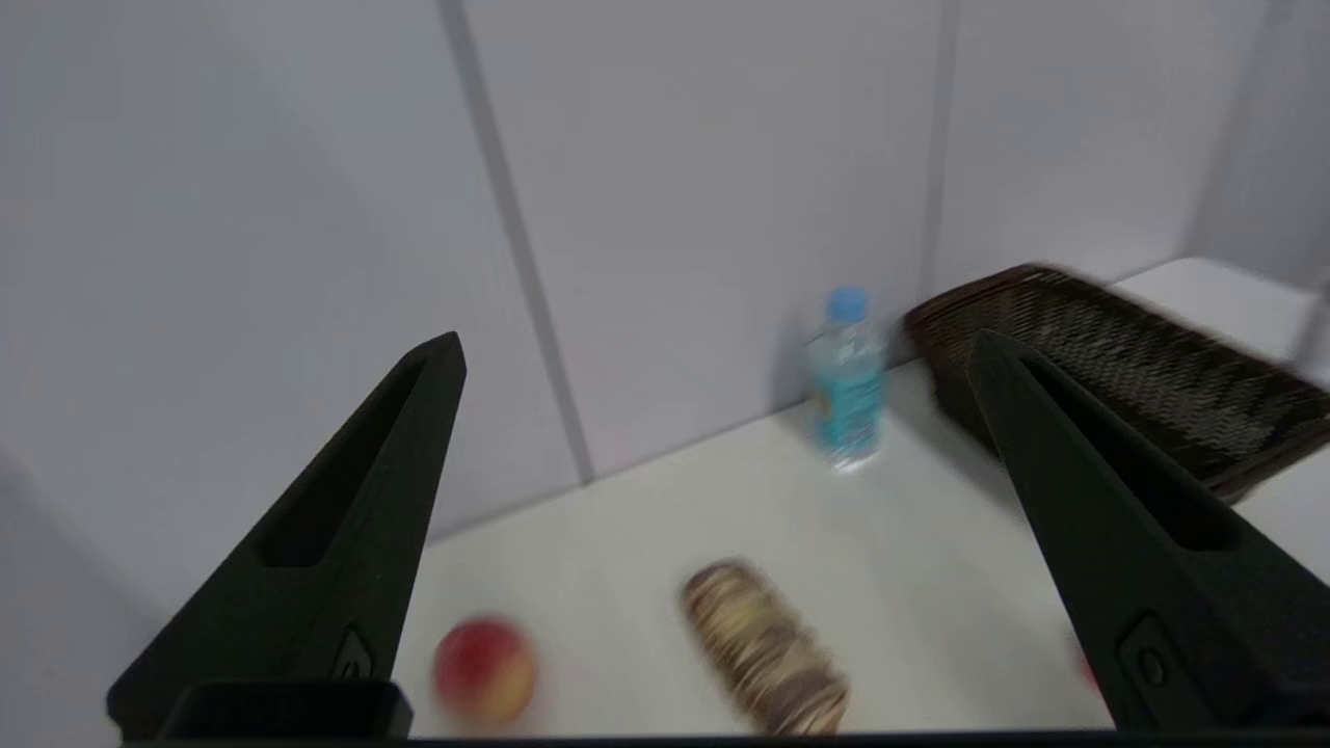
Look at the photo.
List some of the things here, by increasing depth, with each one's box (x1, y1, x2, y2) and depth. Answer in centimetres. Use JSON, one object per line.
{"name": "brown striped bread roll", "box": [682, 559, 848, 736], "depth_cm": 44.5}
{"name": "red object", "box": [434, 617, 536, 726], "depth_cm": 45.8}
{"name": "dark brown wicker basket", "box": [904, 265, 1330, 503], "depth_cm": 54.4}
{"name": "clear plastic water bottle", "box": [808, 286, 885, 470], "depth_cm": 57.3}

